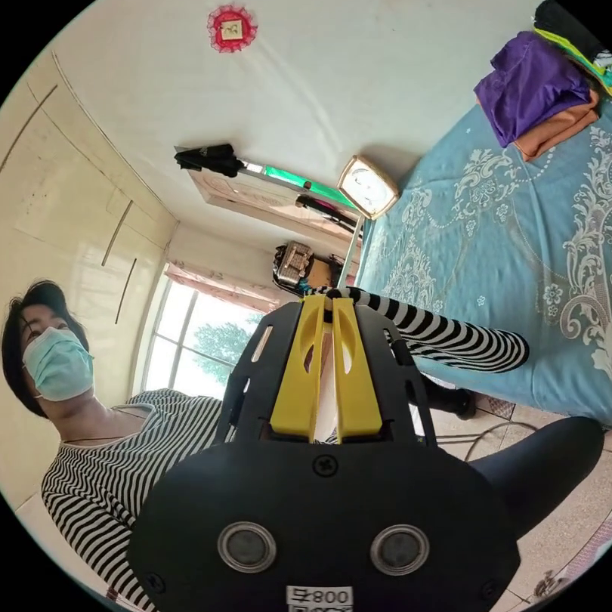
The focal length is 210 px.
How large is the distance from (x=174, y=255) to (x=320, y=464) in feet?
15.537

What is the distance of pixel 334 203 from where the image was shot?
5.587 feet

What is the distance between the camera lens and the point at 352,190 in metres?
1.462

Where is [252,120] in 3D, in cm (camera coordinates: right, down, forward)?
(-38.9, -123.0, 107.0)

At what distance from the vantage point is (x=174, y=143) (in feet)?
4.642

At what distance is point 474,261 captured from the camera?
18.72 inches

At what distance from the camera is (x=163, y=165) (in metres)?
1.882

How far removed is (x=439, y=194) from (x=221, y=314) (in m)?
4.201

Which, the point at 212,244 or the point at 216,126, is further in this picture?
the point at 212,244

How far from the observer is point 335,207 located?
173.4 cm

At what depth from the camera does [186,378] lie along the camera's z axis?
4074mm

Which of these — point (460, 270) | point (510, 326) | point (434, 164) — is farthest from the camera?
point (434, 164)

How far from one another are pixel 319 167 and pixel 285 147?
1.000 feet

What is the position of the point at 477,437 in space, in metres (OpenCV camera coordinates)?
(0.827, 0.666, 0.701)

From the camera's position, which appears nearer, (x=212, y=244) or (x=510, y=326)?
(x=510, y=326)

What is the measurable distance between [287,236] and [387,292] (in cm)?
242.6

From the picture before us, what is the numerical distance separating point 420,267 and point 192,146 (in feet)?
6.841

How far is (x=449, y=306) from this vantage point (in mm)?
543

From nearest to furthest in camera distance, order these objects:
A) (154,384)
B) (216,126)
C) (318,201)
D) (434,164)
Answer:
(434,164), (216,126), (318,201), (154,384)

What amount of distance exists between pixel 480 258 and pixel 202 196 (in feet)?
10.316

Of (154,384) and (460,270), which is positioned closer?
(460,270)

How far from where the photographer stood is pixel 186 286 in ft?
12.738

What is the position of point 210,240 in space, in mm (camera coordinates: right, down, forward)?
(-1933, -1286, 3907)
